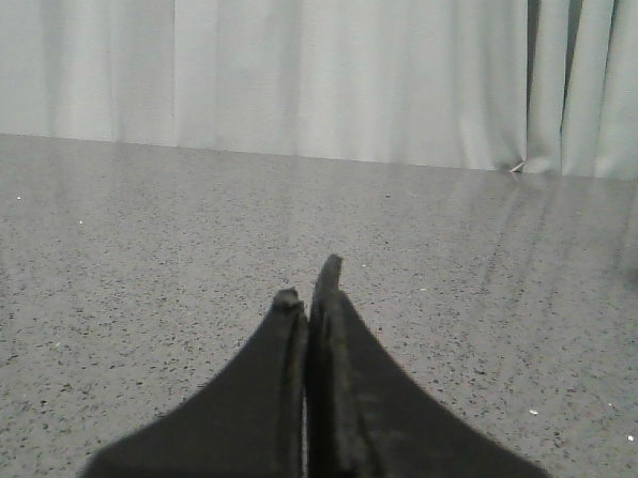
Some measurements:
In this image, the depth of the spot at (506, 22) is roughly 71.2 cm.
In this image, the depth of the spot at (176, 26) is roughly 71.9 cm.
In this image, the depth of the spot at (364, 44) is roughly 73.7 cm.
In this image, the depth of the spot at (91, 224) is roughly 47.3 cm.
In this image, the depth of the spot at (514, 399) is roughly 28.1 cm.
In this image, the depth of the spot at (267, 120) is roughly 77.7 cm.
